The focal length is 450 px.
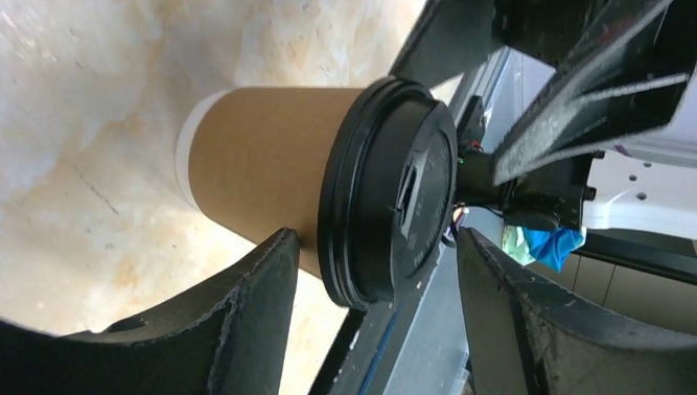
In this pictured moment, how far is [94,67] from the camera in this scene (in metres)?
0.159

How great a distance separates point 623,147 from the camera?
2.431 feet

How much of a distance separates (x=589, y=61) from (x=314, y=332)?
0.264m

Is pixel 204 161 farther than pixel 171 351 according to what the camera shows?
Yes

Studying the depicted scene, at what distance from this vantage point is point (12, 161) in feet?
0.477

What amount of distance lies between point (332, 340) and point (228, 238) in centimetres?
16.8

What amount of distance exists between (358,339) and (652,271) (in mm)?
4423

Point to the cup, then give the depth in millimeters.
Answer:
(259,173), 161 millimeters

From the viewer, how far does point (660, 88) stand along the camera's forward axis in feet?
0.530

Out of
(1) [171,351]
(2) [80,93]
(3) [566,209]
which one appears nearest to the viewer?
(1) [171,351]

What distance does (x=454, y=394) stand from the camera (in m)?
0.803

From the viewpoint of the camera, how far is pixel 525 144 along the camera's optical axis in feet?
0.494

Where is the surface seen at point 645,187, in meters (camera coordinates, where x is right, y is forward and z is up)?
(0.266, 0.386, 0.009)

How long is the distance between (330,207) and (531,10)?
14.3cm

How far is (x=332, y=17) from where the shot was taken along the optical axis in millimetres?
267

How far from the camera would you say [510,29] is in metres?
0.215

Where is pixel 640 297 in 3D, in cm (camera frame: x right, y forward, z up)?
(266.6, 398.1, -91.5)
